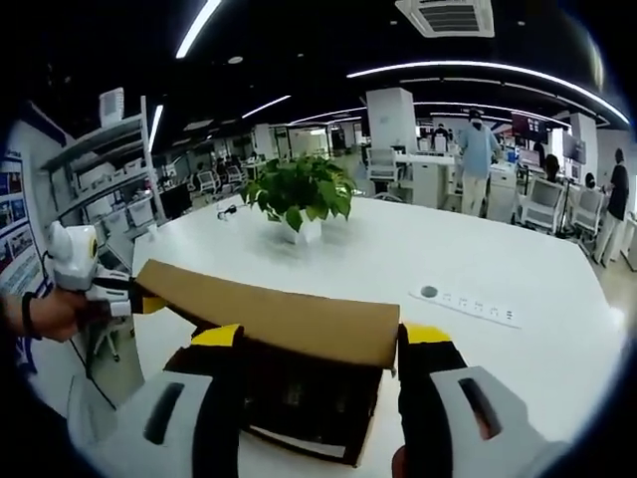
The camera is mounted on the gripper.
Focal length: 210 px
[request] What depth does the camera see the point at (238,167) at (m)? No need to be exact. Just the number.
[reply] 5.59
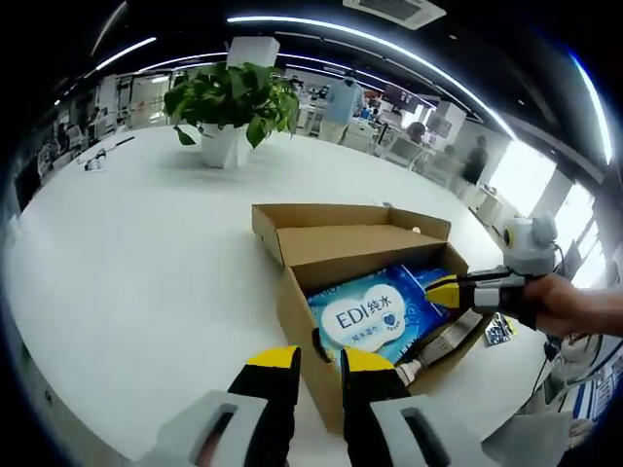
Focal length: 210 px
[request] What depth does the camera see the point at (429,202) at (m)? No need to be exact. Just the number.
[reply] 0.71
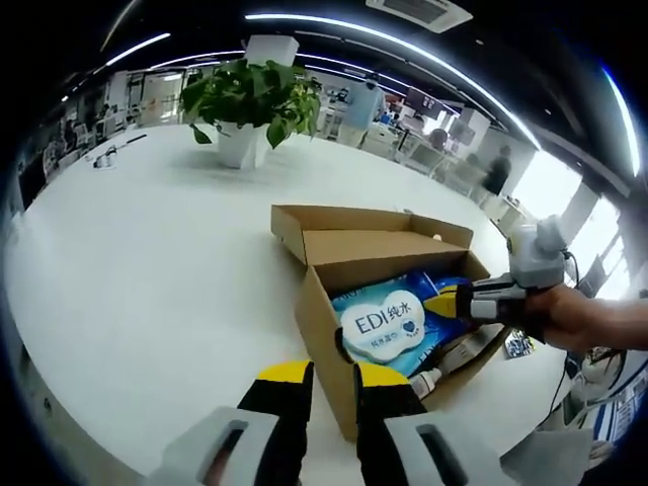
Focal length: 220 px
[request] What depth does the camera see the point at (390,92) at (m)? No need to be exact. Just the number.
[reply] 4.22
